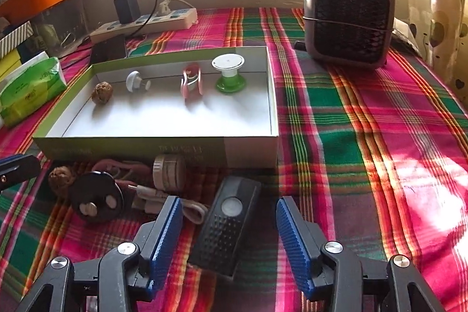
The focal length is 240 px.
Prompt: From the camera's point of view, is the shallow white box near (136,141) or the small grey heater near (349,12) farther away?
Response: small grey heater

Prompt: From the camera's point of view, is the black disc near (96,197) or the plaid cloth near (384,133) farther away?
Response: plaid cloth

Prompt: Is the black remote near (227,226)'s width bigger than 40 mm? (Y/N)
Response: N

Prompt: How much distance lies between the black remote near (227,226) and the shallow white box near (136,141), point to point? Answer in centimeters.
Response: 9.2

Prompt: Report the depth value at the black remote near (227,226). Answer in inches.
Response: 5.1

